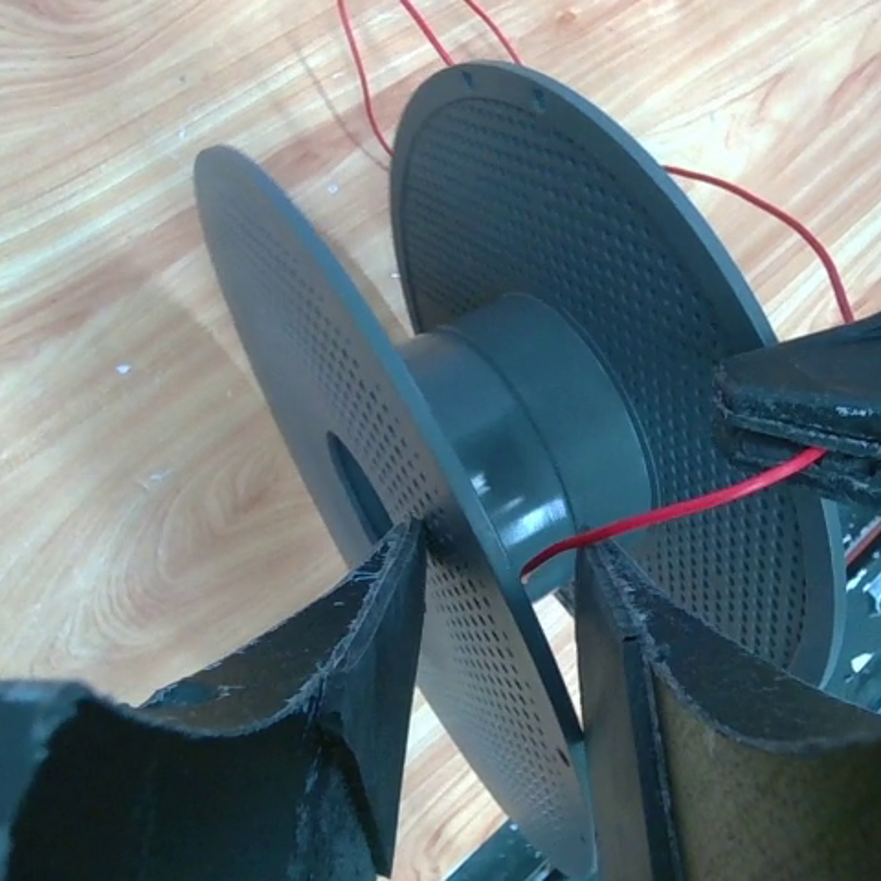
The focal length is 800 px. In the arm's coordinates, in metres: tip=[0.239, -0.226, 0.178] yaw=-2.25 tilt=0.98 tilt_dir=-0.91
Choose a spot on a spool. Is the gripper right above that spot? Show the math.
Spool: at (524, 406)
Going straight down, the gripper lands at: (352, 512)
Gap right in the picture ≈ 0.011 m
Gap up in the picture ≈ 0.027 m
Picture right, in the arm's axes = (cos(yaw), sin(yaw)) = (cos(-2.25), sin(-2.25)) = (-0.628, -0.778)
Picture up, in the arm's axes = (-sin(yaw), cos(yaw)) = (0.778, -0.628)
Move = gap right × picture right + gap up × picture up = 0.011 × (-0.628, -0.778) + 0.027 × (0.778, -0.628) = (0.014, -0.026) m
Target = tip + move = (0.239, -0.226) + (0.014, -0.026) = (0.253, -0.252) m
Length of the move = √(0.014² + (-0.026)²) = 0.030 m
Lined up (within 0.02 m)? 0.030 ≥ 0.02, so no
